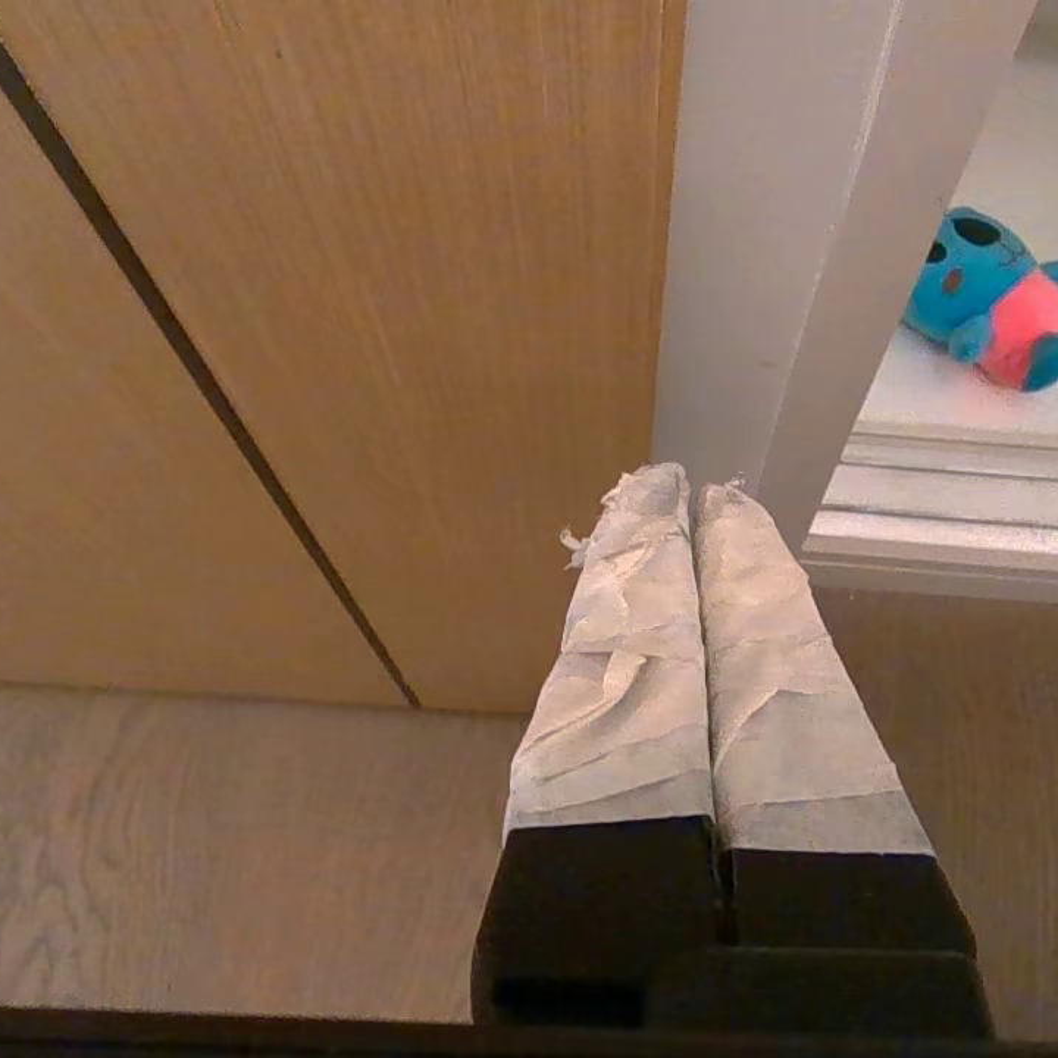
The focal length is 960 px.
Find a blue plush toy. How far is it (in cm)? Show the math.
Pixel: (991, 303)
Edges: (975, 363), (1032, 258)
Size in the image = sqrt((1032 - 975)^2 + (363 - 258)^2) = 119 px
True size: about 8.9 cm
Distance = focal length * true size / size in the image = 960 * 8.9 / 119 = 71.8 cm
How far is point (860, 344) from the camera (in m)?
0.47
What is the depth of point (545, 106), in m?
0.21
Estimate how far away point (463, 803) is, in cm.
68.2
